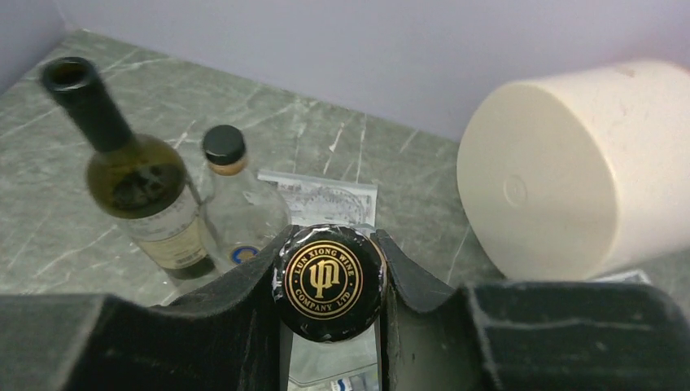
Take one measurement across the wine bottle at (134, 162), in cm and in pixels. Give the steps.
Actual span ≈ 6.8 cm
Edge pixels: (94, 201), (159, 139)
Span in the image = √((159 - 94)² + (201 - 139)²) = 90 px
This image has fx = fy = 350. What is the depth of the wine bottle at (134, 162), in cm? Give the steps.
Distance = focal length · actual span / span in the image = 350 · 6.8 / 90 = 26.4 cm
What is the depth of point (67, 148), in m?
0.501
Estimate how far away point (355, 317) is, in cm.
10.0
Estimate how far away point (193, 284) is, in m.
0.432
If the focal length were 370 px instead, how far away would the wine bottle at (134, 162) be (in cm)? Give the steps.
Distance = focal length · actual span / span in the image = 370 · 6.8 / 90 = 28.0 cm
